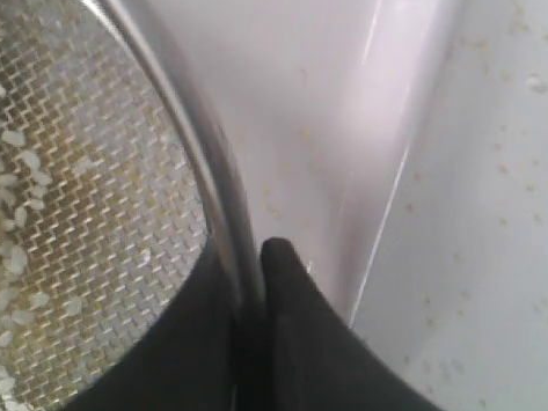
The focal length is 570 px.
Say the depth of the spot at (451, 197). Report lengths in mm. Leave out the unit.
161
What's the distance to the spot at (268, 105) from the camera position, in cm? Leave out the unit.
14.5
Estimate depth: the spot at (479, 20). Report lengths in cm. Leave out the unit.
14.6
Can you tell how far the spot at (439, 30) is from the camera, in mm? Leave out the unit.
146
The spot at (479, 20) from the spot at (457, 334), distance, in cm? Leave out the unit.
8.9
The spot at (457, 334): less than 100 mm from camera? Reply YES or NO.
NO
